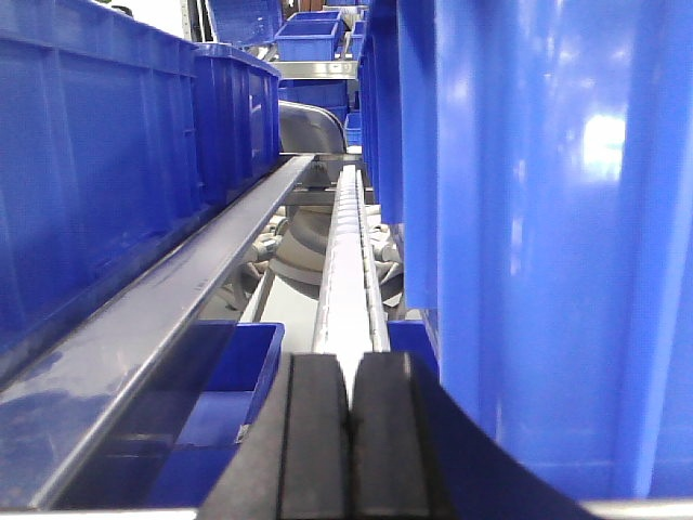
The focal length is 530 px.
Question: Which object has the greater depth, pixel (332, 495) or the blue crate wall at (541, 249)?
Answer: the blue crate wall at (541, 249)

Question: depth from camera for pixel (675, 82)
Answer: 13.9 cm

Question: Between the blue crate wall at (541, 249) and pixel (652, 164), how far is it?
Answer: 3.7 cm

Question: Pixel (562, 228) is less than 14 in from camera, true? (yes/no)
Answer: yes

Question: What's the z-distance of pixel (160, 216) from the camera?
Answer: 42.8 cm

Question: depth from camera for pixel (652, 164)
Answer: 15.0 cm

